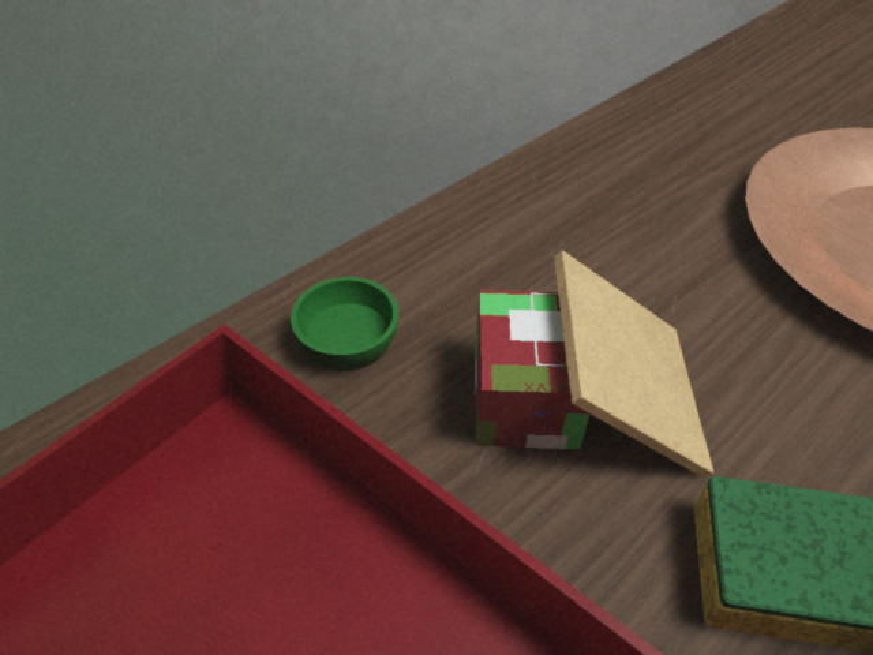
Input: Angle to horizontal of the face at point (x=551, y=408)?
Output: 90 degrees
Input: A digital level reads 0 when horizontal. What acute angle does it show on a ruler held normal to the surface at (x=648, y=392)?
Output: 52 degrees
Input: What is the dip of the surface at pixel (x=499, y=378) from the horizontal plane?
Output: 0 degrees
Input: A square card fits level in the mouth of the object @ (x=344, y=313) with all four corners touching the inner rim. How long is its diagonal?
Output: 5 centimetres
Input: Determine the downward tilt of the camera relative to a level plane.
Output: 48 degrees
